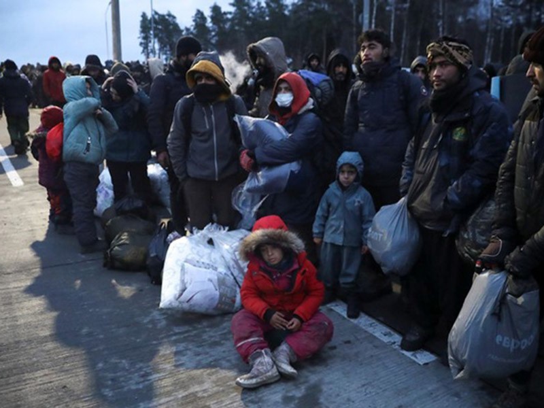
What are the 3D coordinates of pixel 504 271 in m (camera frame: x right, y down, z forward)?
(1.16, 0.34, 2.43)

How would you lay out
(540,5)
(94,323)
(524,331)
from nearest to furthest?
(524,331)
(94,323)
(540,5)

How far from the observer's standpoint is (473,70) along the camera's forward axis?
293 cm

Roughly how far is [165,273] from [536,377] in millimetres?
2600

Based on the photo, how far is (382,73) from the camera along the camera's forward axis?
12.2ft

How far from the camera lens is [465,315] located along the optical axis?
2474 mm

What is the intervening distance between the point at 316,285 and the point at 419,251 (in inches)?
28.2

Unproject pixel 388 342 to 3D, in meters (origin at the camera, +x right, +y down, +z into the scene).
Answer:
(0.80, 0.95, 3.38)

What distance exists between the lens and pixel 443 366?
3076mm

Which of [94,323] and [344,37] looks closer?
[94,323]

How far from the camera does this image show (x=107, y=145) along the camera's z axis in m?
5.56

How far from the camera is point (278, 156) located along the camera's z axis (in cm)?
395

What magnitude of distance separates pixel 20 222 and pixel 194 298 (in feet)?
12.2

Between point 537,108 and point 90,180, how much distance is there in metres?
4.37

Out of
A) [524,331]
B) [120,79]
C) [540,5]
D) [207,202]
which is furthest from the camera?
[540,5]

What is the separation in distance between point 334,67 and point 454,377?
346cm

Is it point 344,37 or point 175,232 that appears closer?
point 175,232

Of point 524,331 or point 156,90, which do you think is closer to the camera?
point 524,331

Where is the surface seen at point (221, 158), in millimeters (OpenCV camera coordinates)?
(-447, -405, 4371)

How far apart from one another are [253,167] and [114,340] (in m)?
1.69

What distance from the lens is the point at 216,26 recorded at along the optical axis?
58.7 meters

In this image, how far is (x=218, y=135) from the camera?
4.34 m

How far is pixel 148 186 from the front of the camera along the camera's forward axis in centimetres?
611
